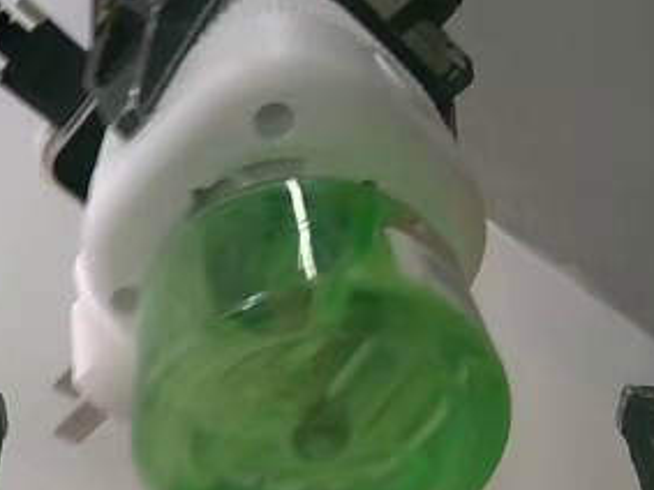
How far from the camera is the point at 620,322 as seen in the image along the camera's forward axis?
677 millimetres

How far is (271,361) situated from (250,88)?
37mm

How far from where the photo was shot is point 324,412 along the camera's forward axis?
0.107 meters

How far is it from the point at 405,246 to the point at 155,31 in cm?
5.4

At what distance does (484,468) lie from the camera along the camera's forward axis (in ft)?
0.373

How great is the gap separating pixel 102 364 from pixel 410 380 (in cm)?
4.9

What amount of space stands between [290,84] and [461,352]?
40 mm

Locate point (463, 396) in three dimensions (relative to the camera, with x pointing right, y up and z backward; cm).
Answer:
(1.6, -1.8, -10.9)

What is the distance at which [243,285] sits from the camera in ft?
0.336

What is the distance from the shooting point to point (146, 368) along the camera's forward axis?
105mm

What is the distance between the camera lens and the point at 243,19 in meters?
0.130

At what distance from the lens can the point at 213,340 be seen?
10.0 cm

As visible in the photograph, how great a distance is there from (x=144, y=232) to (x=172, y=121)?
0.051 feet

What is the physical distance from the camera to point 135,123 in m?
0.128

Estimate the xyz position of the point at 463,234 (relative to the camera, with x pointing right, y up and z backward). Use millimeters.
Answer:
(19, 1, -133)

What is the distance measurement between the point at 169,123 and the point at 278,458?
0.046 metres

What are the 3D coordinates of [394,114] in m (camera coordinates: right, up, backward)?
(0.009, 0.017, -0.124)

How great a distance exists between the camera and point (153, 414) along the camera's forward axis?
0.337ft
